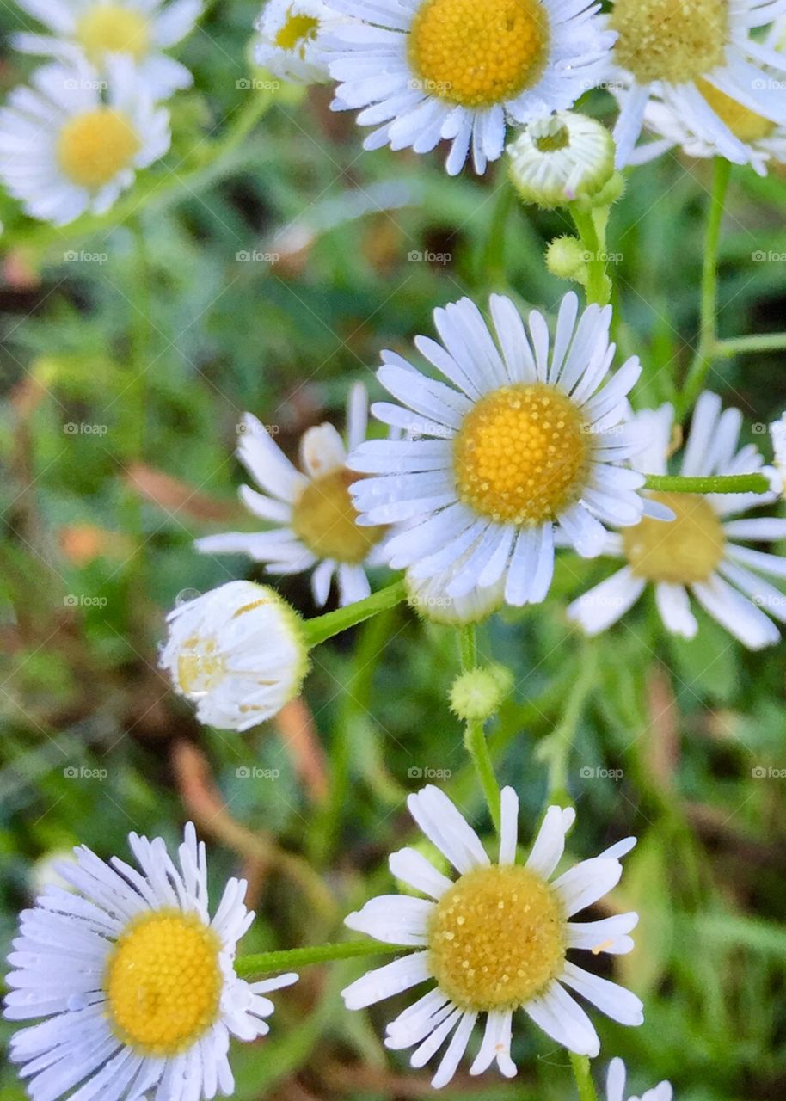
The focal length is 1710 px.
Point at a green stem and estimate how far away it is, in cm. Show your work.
Location: (708, 289)
Edges: (686, 412), (723, 158)
Span in pixels = sqrt((723 - 686)^2 + (412 - 158)^2) = 257 px
Real span: about 1.5 cm
Distance = focal length * real span / span in pixels = 1710 * 1.5 / 257 = 10.0 cm
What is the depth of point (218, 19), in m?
0.141
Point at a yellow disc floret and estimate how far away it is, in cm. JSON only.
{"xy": [163, 982], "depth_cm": 9.4}
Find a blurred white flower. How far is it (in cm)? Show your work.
Location: (307, 507)
Edges: (303, 436), (321, 605)
Span in pixels = sqrt((321 - 303)^2 + (605 - 436)^2) = 170 px
Real span: about 1.1 cm
Distance = focal length * real span / span in pixels = 1710 * 1.1 / 170 = 11.1 cm
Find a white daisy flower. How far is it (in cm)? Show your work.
Location: (503, 449)
Edges: (415, 579), (596, 306)
Span in pixels = sqrt((596 - 415)^2 + (579 - 306)^2) = 328 px
Real span: about 1.7 cm
Distance = focal length * real span / span in pixels = 1710 * 1.7 / 328 = 8.9 cm
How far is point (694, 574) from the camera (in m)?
0.110
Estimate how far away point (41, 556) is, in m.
0.136
